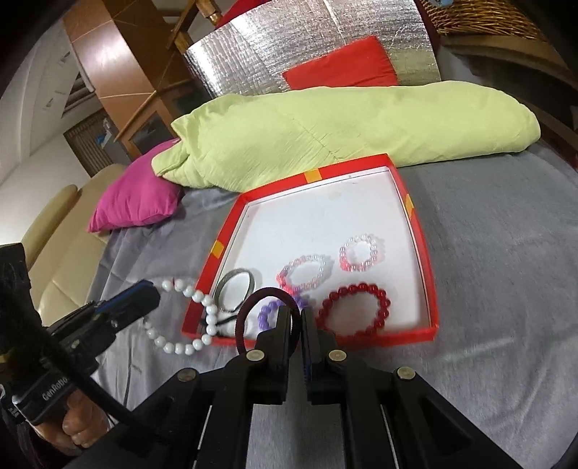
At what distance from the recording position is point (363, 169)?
312 millimetres

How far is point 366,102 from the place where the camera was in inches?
11.43

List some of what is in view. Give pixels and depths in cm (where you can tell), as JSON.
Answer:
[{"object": "silver bangle", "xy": [237, 289]}, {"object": "green quilt", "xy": [343, 134], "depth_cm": 31.9}, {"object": "purple bracelet", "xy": [265, 312]}, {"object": "red bead bracelet", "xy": [354, 310]}, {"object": "red tray", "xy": [419, 235], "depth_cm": 18.4}, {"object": "white bead bracelet", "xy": [188, 314]}]

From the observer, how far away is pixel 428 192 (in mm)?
247

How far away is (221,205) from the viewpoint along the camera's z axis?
1.606ft

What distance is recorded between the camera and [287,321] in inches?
4.17

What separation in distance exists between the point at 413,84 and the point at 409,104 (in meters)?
0.56

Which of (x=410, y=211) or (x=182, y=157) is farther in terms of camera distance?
(x=182, y=157)

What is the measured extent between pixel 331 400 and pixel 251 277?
217 mm

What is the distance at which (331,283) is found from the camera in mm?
219

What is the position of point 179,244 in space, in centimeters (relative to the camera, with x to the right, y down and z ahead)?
(-25.9, -2.2, 46.1)

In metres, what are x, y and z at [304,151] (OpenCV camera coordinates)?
(0.021, -0.179, 0.357)

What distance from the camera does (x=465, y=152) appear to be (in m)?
0.24

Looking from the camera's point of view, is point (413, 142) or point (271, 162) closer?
point (413, 142)

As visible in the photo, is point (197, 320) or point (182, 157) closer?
point (197, 320)

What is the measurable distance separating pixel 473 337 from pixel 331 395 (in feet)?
0.47

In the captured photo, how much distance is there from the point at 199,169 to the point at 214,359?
0.38m

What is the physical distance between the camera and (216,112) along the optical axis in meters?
0.46
